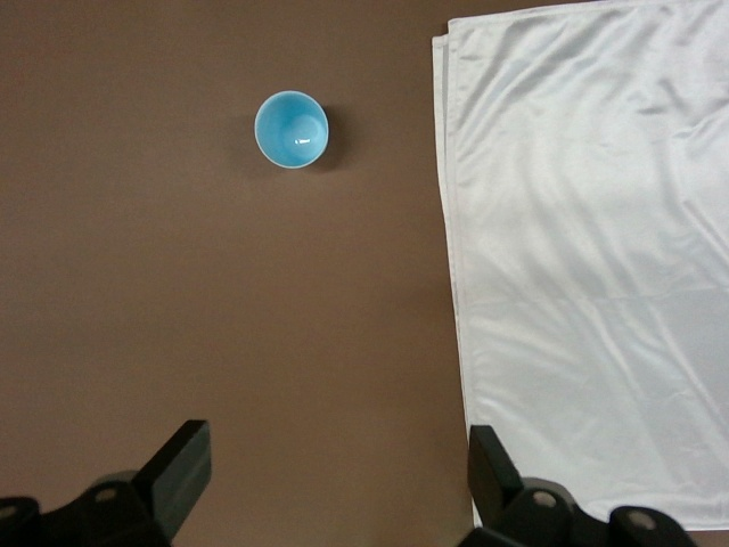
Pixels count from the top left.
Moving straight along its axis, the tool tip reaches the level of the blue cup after 377 millimetres.
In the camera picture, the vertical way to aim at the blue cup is up.
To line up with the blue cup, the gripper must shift left.
